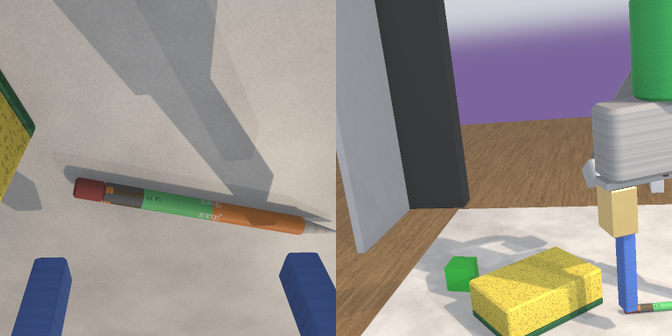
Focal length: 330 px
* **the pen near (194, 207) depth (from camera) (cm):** 13.0
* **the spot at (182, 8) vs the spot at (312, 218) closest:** spot at (182, 8)
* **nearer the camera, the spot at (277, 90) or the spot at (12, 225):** spot at (277, 90)
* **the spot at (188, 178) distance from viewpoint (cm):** 13.0
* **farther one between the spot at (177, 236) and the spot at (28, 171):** spot at (177, 236)
